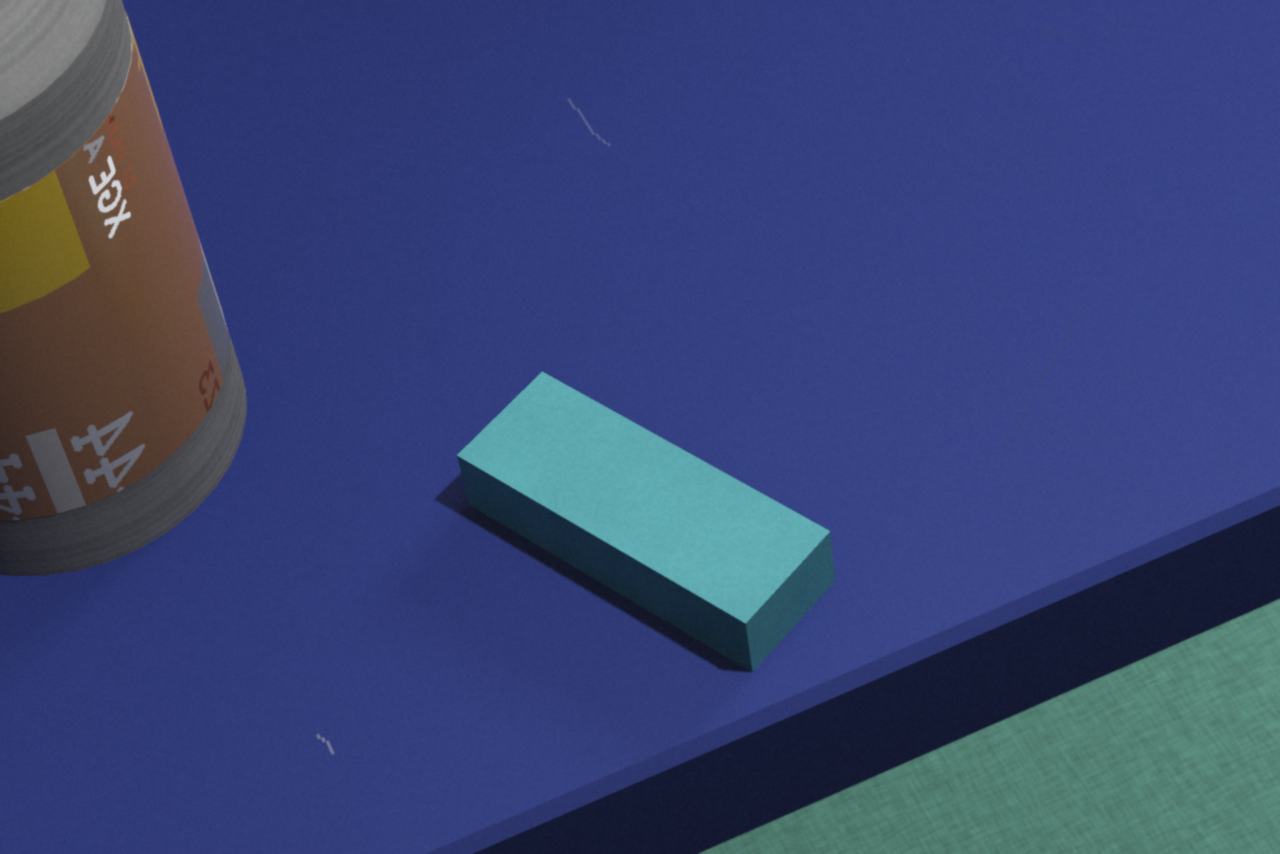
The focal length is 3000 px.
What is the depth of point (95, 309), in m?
0.46
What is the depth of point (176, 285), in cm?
47.2
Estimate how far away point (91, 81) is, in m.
0.43
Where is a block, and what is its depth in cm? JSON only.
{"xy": [648, 520], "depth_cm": 46.9}
